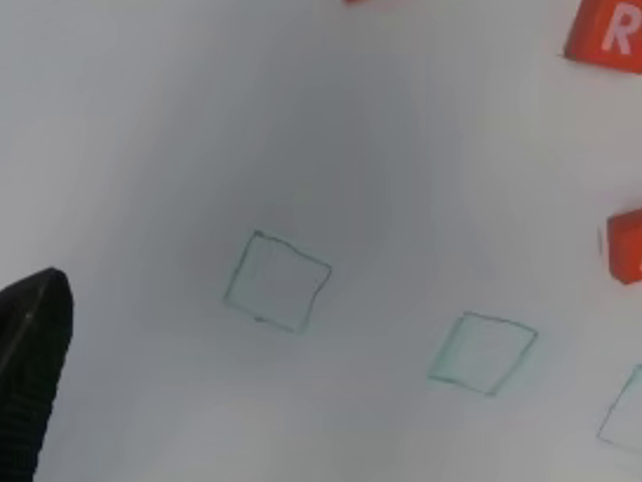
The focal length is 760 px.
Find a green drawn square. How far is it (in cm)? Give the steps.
Position in the image: (487, 346)
Endpoints: (464, 386), (501, 320)
Apparent size = √((501 − 464)² + (386 − 320)²) = 76 px
True size ≈ 3.8 cm
Distance = focal length × true size / apparent size = 760 × 3.8 / 76 = 38.0 cm
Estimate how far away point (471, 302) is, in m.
0.361
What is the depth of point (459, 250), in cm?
34.6
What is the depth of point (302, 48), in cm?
29.2
